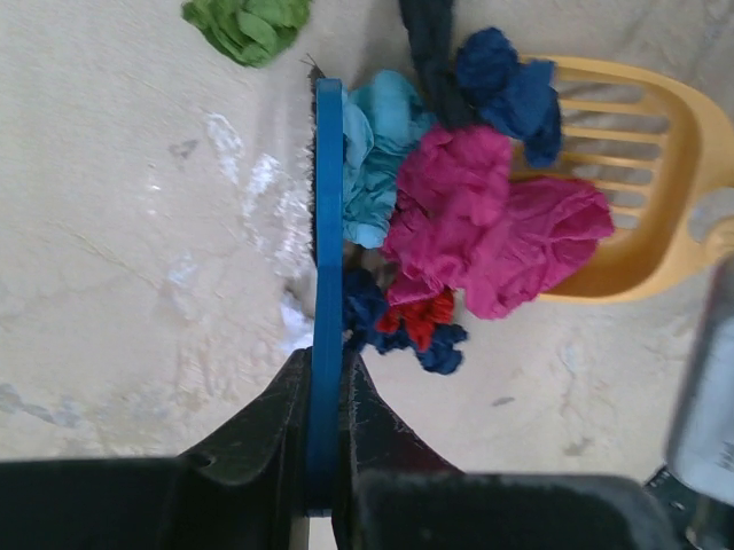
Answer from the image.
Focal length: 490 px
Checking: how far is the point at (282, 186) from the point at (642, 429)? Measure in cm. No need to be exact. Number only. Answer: 29
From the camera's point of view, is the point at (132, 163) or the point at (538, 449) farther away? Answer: point at (538, 449)
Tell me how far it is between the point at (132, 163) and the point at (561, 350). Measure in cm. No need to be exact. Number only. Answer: 25
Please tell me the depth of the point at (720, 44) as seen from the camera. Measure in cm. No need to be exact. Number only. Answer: 19
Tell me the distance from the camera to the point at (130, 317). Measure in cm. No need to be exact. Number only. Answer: 27
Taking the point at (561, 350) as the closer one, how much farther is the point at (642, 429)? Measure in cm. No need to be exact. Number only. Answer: 4
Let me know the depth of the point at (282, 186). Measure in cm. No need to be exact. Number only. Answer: 23
